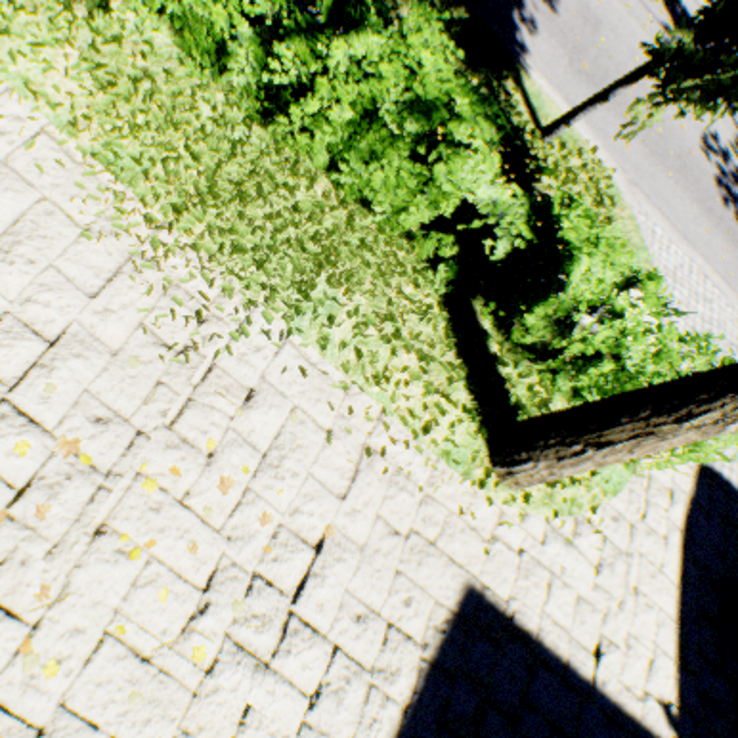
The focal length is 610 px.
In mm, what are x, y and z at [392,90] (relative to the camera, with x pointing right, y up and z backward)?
(186, 2338, -5029)

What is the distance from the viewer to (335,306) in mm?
5583

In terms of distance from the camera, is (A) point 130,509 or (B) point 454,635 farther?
(B) point 454,635

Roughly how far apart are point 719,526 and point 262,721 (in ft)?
21.5

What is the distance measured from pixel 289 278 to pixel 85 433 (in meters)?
2.19

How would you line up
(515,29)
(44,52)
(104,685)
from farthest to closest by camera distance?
(515,29), (44,52), (104,685)

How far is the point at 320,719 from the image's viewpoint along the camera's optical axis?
452cm

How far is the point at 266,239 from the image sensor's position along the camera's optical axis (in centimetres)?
522

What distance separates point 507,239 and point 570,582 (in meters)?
3.38

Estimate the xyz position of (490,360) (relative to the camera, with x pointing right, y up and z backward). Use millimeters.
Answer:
(1221, 117, -6712)

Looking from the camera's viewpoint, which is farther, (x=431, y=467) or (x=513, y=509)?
(x=513, y=509)

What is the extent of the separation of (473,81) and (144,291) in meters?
5.53

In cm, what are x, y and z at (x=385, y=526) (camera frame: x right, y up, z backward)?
(9, -129, -530)

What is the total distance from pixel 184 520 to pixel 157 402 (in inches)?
33.4

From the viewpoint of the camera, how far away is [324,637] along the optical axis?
4689 mm

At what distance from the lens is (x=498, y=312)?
7.02 meters

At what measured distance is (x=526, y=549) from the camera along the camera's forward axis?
6.27 metres

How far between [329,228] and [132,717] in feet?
13.5

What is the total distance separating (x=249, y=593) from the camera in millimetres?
4402

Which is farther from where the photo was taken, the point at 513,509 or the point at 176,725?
the point at 513,509

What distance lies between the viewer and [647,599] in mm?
7204

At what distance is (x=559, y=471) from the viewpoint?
5912 mm

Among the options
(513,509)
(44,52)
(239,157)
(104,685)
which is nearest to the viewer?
(104,685)
